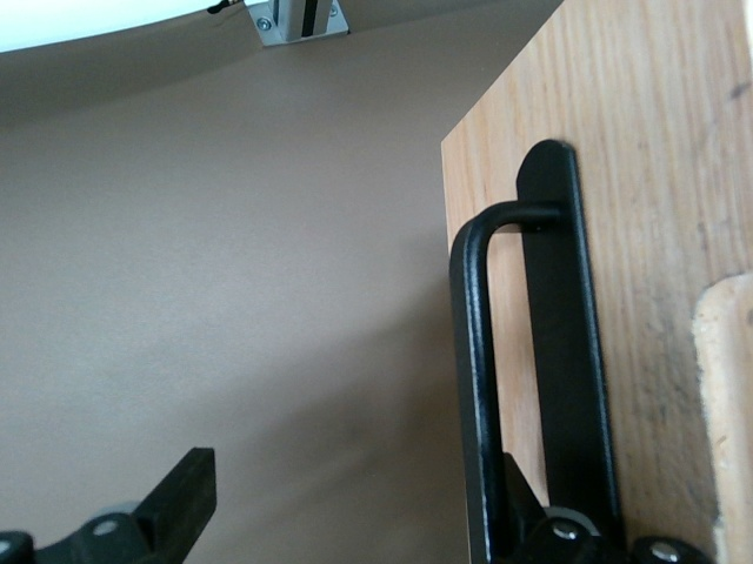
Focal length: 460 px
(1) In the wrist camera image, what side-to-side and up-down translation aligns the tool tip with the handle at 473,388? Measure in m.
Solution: 0.036 m right, 0.033 m up
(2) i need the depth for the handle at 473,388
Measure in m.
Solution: 0.118 m
